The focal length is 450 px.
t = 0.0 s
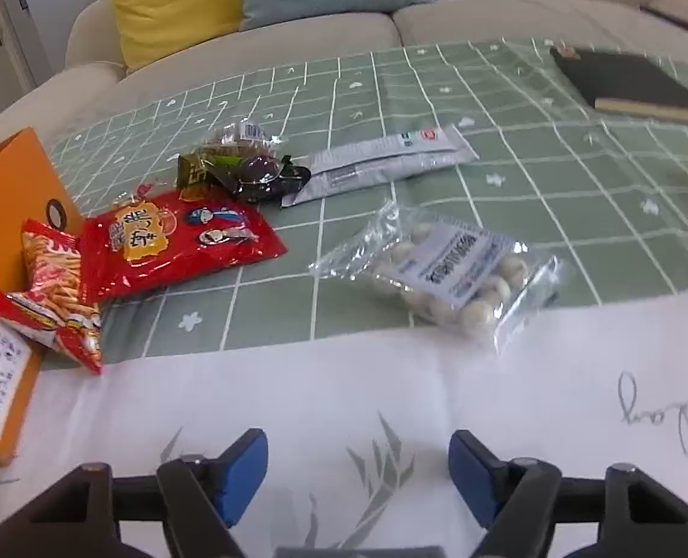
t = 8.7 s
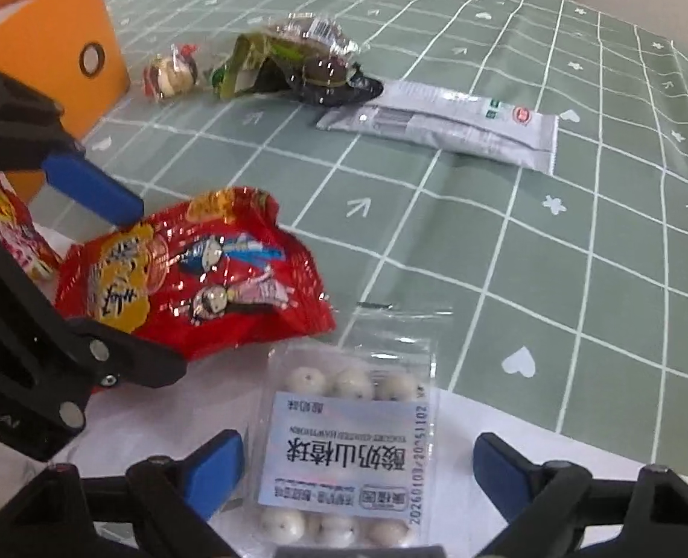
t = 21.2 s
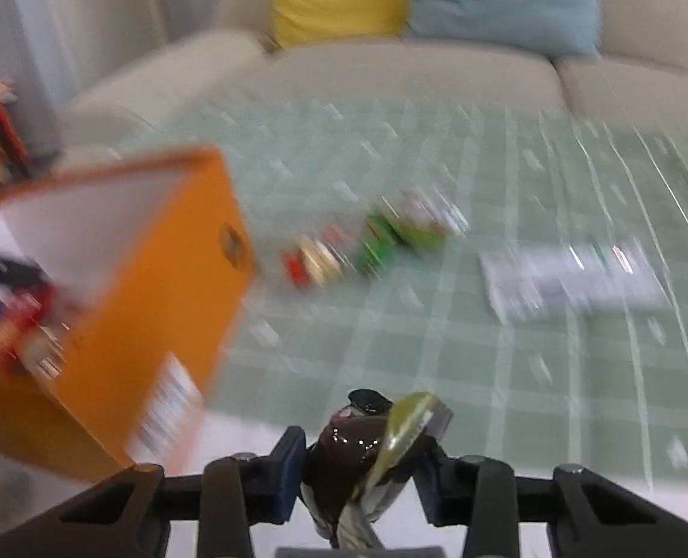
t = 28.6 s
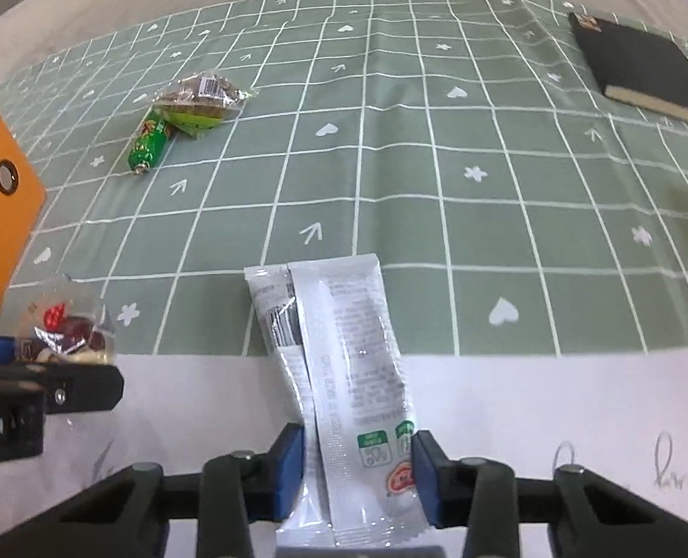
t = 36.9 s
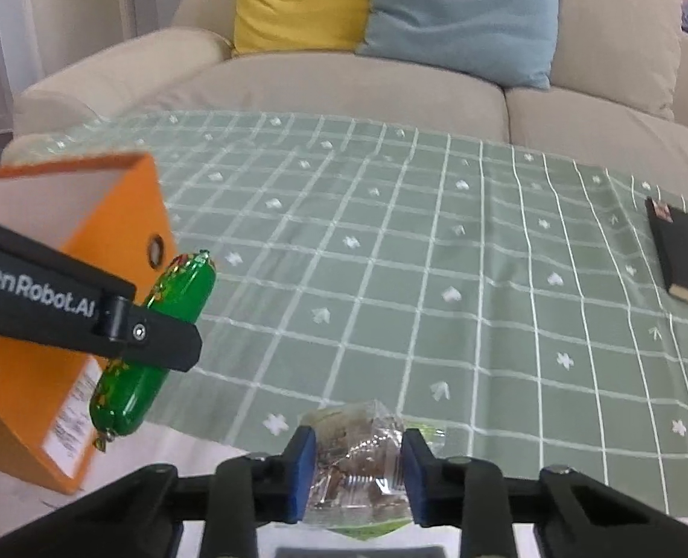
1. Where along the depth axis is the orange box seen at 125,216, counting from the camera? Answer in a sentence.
The orange box seen at 125,216 sits about 27.7 cm away.
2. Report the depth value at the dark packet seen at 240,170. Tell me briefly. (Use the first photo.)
Close to 30.4 cm.
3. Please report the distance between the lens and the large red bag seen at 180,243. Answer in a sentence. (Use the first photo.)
The camera is 25.3 cm from the large red bag seen at 180,243.
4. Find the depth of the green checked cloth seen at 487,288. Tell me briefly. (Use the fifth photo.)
Looks like 36.6 cm.
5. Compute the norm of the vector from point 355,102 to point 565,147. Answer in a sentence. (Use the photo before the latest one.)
I get 15.2 cm.
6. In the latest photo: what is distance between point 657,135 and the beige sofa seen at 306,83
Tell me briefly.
Around 69.0 cm.
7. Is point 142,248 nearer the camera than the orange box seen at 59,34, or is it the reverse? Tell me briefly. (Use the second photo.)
Going with point 142,248.
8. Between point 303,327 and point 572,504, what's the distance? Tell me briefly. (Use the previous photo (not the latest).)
Roughly 11.8 cm in a straight line.
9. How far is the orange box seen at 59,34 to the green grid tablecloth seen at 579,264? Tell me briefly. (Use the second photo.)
~34.2 cm
